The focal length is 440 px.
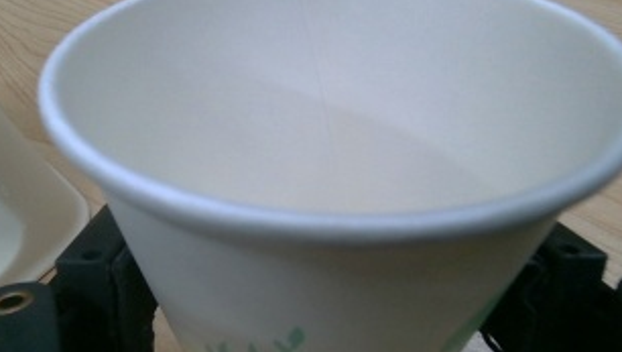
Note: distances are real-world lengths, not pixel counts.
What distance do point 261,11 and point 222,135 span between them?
24mm

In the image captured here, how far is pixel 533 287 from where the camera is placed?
0.233ft

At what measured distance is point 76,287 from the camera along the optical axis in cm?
6.2

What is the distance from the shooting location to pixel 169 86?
2.82 inches

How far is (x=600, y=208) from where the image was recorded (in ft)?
0.460

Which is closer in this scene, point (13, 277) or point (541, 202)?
point (541, 202)

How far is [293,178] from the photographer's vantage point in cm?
9.1

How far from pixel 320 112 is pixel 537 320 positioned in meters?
0.051

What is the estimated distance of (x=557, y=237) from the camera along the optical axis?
0.236 feet

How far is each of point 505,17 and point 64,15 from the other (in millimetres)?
222

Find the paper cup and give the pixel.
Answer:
(330, 194)

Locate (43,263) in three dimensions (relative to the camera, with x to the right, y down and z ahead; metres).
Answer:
(-0.080, 0.026, 0.125)

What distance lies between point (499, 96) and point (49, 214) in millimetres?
120

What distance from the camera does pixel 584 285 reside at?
68 mm

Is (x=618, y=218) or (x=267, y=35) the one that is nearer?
(x=267, y=35)

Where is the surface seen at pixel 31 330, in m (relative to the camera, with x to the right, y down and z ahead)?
(-0.036, 0.020, 0.053)

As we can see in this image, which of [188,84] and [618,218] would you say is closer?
[188,84]

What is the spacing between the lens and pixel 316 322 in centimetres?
4.7
